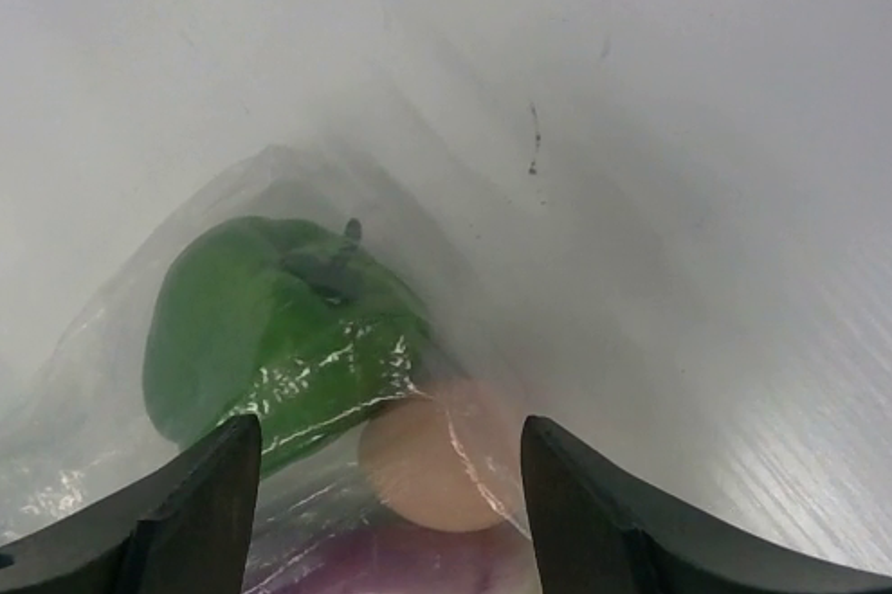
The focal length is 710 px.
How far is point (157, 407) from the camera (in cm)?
21.9
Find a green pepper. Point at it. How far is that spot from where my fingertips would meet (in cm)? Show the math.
Where the fingertips would meet: at (388, 434), depth ≈ 14.9 cm
Green pepper: at (283, 324), depth ≈ 18.9 cm
Ahead = object depth - fingertip depth = 18.9 - 14.9 = 4.0 cm
Right of the fingertips ≈ -2.8 cm
Down from the fingertips ≈ -2.4 cm
Distance = √(ahead² + right² + down²) = √(4.0² + (-2.8)² + (-2.4)²) = 5.4 cm
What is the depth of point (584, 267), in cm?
22.9
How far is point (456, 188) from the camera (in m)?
0.25
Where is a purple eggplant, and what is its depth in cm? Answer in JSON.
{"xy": [386, 578], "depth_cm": 21.8}
